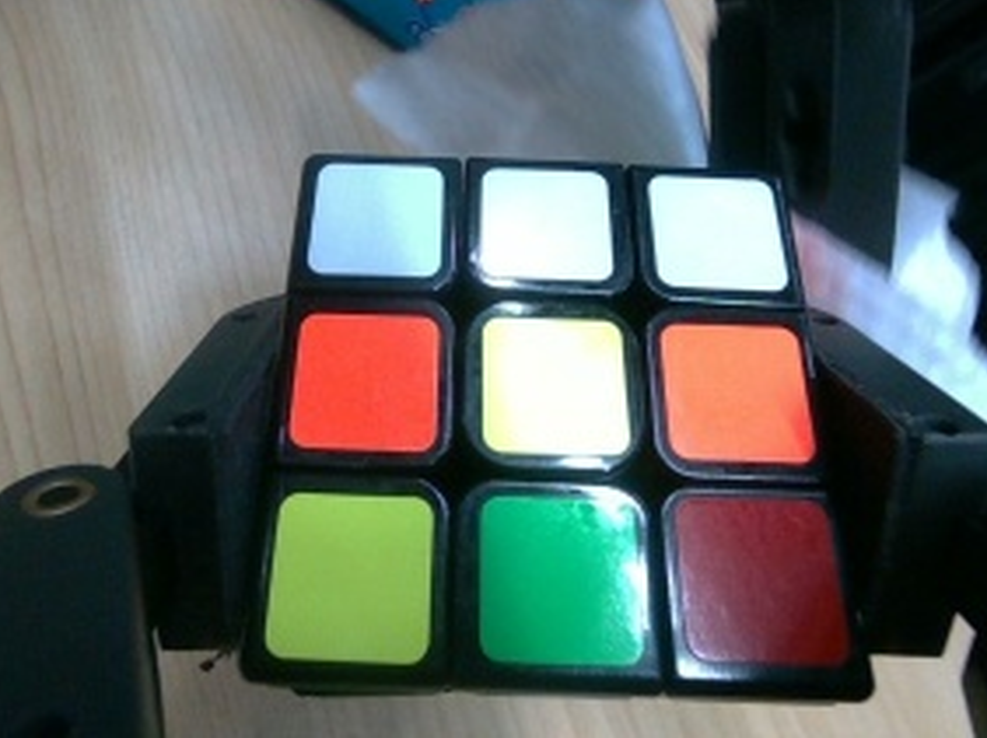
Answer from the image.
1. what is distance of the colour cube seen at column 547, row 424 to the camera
About 6.9 centimetres.
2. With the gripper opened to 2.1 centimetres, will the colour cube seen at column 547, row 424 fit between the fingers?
No.
